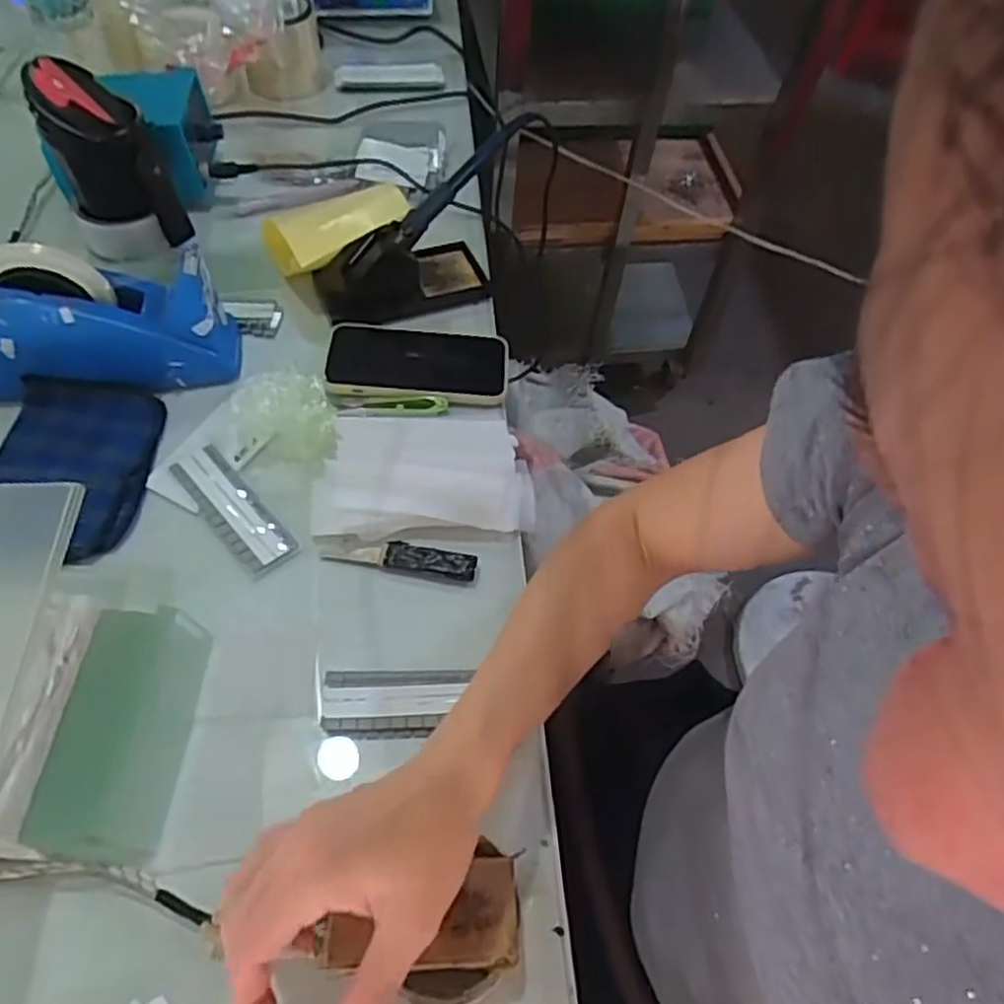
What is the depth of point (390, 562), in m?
0.552
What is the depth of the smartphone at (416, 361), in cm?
67.5
